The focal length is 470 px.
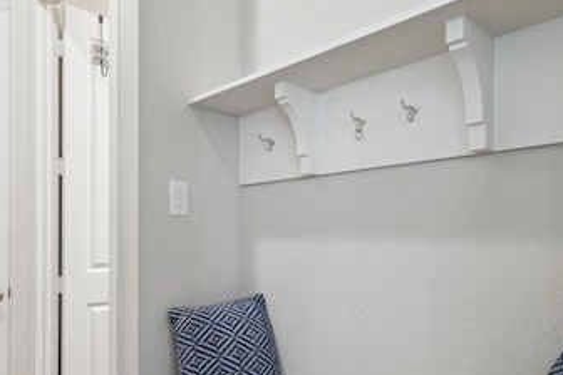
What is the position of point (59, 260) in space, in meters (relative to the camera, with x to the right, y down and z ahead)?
(-1.06, 0.35, 2.08)

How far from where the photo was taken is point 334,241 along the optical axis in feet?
4.86

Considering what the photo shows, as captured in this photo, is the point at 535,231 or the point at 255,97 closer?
the point at 535,231

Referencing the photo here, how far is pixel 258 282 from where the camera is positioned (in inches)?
65.9

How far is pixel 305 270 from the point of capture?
1.54 metres

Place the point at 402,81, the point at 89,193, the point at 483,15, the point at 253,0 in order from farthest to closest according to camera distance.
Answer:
the point at 89,193
the point at 253,0
the point at 402,81
the point at 483,15

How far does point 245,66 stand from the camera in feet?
5.81

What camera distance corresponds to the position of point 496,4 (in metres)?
1.06

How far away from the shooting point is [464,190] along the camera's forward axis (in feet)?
4.07

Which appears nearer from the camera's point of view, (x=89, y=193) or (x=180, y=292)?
(x=180, y=292)

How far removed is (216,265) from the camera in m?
1.62

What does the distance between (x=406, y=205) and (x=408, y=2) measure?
0.55 metres

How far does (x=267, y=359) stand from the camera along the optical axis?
4.97ft

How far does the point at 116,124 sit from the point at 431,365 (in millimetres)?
1147

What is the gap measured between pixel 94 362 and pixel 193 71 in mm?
1510

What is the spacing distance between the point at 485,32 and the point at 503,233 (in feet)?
1.50

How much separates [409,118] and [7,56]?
181 centimetres

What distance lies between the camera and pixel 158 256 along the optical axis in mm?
1425

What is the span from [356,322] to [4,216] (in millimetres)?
1610

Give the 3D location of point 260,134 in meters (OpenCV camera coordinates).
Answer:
(-0.08, -0.18, 1.66)

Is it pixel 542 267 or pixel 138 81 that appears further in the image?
pixel 138 81

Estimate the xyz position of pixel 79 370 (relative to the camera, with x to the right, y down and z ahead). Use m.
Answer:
(-0.98, 0.89, 2.09)

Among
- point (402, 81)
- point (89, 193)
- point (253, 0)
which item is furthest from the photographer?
point (89, 193)
